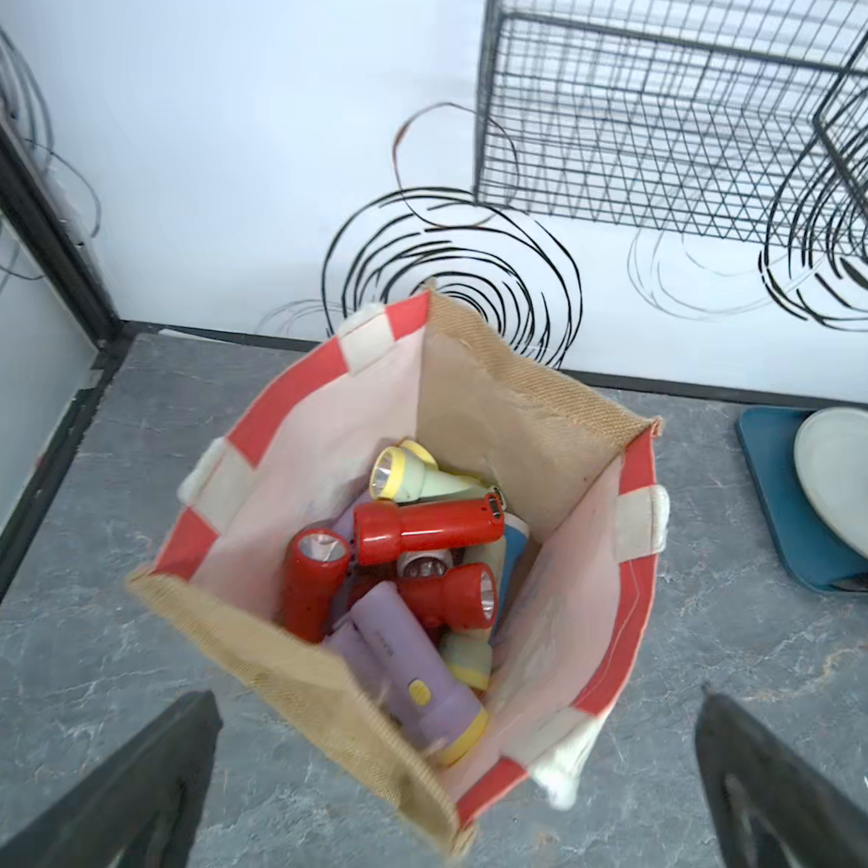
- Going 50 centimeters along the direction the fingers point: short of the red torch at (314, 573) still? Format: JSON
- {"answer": false}
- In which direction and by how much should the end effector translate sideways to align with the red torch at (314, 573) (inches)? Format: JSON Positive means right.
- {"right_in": -4.1}
